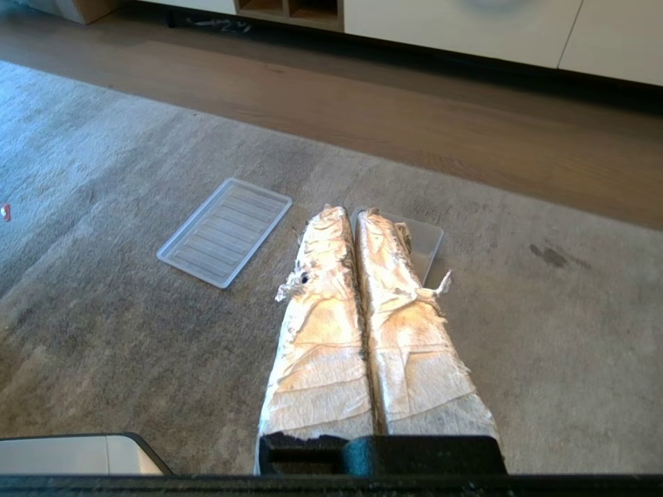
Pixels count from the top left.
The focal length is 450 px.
- nearest to cam (point (590, 351)|point (101, 56)): Point (590, 351)
- depth at point (324, 51): 1.50 m
- point (507, 99) range from camera: 1.28 m
- deeper of point (503, 359) and point (141, 103): Point (141, 103)
